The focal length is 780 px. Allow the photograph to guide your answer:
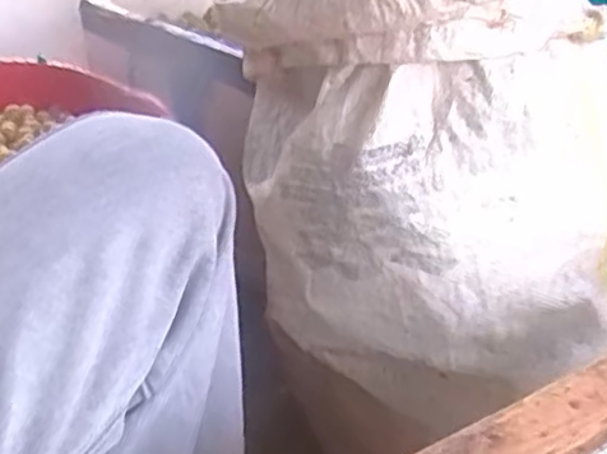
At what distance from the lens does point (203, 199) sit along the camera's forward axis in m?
0.403

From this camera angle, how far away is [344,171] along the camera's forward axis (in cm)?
51.0

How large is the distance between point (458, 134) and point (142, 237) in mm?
222

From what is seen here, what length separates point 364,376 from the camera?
0.630 metres

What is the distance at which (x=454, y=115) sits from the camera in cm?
49.0

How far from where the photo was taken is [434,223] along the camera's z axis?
1.673 feet

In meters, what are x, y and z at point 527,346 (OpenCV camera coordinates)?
(0.169, 0.090, 0.583)

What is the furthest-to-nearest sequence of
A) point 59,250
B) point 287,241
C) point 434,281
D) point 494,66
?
point 287,241
point 434,281
point 494,66
point 59,250

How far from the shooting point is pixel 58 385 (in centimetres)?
34.0

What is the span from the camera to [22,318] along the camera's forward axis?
0.340 m

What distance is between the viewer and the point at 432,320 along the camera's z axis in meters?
0.548

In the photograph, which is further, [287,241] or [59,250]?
[287,241]

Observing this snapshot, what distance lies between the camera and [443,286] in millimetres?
532

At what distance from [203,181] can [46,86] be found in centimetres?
66.9

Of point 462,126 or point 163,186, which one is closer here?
point 163,186

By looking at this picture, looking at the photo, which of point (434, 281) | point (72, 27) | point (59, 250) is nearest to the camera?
point (59, 250)

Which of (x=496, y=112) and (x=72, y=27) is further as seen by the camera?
(x=72, y=27)

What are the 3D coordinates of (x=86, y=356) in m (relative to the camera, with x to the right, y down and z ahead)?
(-0.096, 0.057, 0.352)

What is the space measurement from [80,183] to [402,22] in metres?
0.215

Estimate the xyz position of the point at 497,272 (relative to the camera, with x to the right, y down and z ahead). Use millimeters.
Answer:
(135, 31, 535)

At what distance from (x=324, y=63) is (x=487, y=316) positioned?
0.698ft

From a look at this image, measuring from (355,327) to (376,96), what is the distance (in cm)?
18.9

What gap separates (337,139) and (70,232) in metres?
0.209
